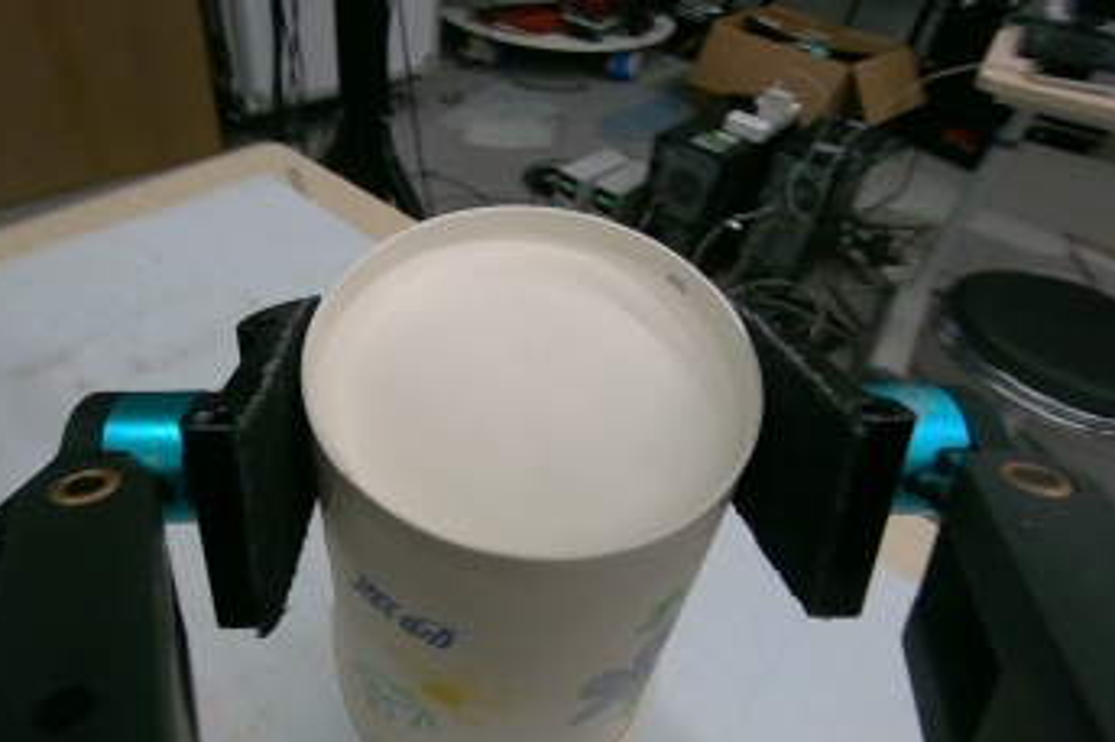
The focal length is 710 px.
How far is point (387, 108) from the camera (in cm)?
149.2
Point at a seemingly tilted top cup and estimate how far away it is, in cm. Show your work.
Location: (526, 487)
Opposite edges: (322, 492), (734, 492)
Apparent size = 734 − 322 = 412 px
Actual size ≈ 4.9 cm
Depth = focal length × actual size ÷ apparent size = 710 × 4.9 ÷ 412 = 8.4 cm
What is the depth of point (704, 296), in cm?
9.8
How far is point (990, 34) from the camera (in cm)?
224.3
